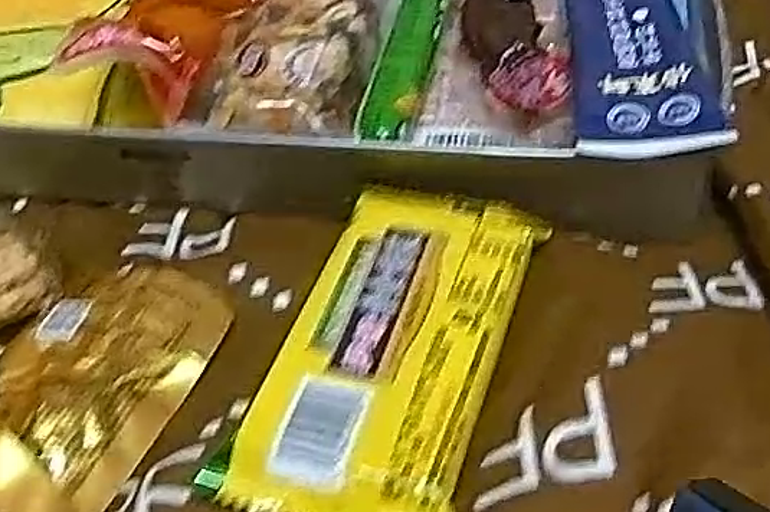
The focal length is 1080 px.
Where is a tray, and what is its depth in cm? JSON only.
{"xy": [166, 160], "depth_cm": 32.2}
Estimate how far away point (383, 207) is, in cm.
29.5
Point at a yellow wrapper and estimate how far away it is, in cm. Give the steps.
Location: (382, 376)
Endpoints: (288, 332), (484, 395)
Apparent size = √((484 − 288)² + (395 − 332)²) = 206 px
Actual size ≈ 5.0 cm
Distance from the camera = focal length × actual size / apparent size = 1080 × 5.0 / 206 = 26.2 cm
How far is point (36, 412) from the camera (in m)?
0.258
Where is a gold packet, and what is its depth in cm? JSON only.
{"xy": [94, 404], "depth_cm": 26.2}
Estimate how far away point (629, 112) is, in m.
0.298
